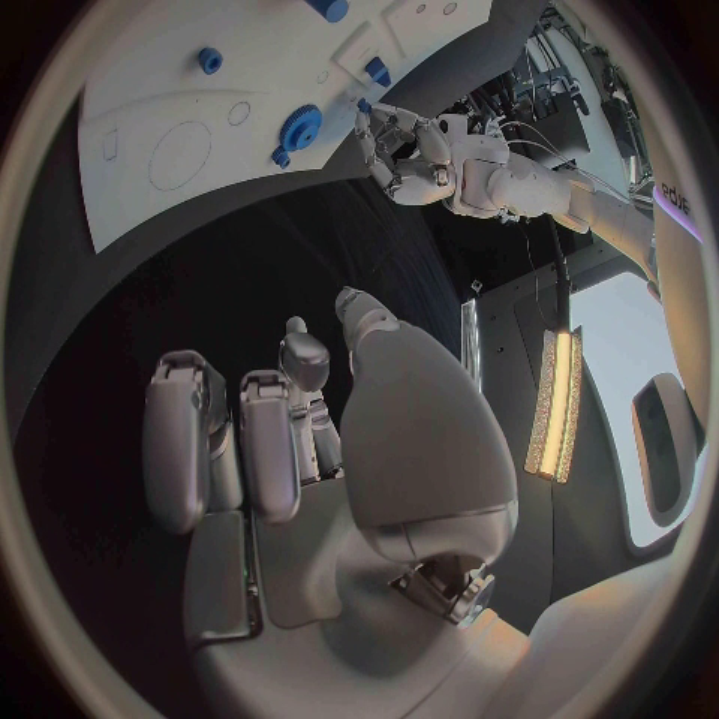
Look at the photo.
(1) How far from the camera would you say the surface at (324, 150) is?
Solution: 11.4 inches.
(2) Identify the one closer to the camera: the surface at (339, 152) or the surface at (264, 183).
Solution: The surface at (264, 183).
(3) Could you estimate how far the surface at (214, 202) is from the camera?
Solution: 7.7 inches.
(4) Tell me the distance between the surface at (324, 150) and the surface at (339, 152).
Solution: 4.8 inches.
